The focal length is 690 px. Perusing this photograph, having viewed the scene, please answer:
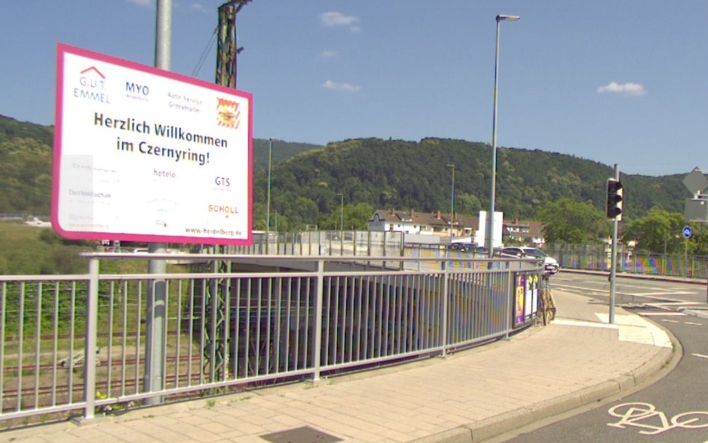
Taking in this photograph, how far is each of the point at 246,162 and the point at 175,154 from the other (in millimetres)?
820

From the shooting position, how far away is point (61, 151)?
5667 mm

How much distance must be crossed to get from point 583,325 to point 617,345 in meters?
2.97

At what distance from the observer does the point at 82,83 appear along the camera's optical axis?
5781 mm

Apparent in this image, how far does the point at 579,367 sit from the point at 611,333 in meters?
4.36

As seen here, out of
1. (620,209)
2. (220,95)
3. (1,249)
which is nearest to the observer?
(1,249)

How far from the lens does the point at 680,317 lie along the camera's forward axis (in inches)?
644

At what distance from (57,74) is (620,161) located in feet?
40.4

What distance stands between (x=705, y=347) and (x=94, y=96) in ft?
32.9

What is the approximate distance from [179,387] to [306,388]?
7.80 metres

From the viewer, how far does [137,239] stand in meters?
6.14

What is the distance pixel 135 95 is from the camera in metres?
6.16

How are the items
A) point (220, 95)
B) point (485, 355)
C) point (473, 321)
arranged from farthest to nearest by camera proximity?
1. point (473, 321)
2. point (485, 355)
3. point (220, 95)

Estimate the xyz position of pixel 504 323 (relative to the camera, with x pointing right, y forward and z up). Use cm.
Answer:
(246, 1097, -159)

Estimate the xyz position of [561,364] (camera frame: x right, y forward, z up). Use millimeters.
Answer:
(2628, 8458, -1738)

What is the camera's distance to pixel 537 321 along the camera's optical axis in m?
13.4

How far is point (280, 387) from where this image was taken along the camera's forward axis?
140 feet

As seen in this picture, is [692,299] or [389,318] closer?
[389,318]

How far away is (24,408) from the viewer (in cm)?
3622

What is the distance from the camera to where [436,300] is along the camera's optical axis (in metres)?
9.01

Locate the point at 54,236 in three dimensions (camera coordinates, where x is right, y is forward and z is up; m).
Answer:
(-2.39, 5.62, -0.12)

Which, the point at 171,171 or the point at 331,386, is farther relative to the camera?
the point at 331,386

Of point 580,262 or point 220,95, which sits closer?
point 220,95
